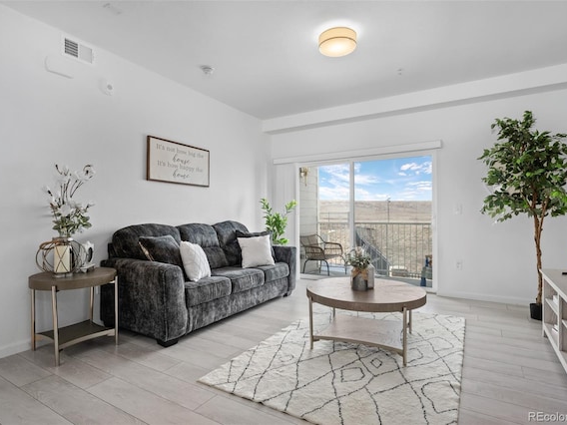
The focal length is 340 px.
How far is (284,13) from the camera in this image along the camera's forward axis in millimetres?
2660

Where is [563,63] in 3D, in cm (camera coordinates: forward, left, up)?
(362, -289, 154)

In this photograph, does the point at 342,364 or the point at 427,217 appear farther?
the point at 427,217

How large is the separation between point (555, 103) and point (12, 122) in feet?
17.5

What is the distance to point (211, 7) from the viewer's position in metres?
2.59

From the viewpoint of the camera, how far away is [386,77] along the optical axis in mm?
3909

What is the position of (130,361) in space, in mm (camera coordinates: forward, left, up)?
(2426, 1101, -1072)

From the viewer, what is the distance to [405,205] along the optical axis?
4.86 meters

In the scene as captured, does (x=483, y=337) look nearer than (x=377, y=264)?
Yes

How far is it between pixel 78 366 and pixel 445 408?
2.34 m

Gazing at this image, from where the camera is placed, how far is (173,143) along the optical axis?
3.94 m

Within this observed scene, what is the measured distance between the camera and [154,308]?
2703 millimetres

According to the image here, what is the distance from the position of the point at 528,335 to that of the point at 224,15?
3677 mm

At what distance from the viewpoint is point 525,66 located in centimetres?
368

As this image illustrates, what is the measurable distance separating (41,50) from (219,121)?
2.23 meters

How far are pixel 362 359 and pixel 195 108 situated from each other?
3.43 m

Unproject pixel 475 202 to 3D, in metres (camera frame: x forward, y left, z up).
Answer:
(4.28, -2.36, 0.13)

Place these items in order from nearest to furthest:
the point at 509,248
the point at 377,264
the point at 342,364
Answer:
1. the point at 342,364
2. the point at 509,248
3. the point at 377,264

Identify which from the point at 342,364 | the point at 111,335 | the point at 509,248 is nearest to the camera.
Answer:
the point at 342,364

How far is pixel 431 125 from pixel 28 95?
173 inches

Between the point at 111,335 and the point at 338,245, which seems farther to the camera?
the point at 338,245

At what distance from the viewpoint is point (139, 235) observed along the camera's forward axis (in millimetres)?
3234

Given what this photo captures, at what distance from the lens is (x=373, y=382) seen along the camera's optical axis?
2127 millimetres
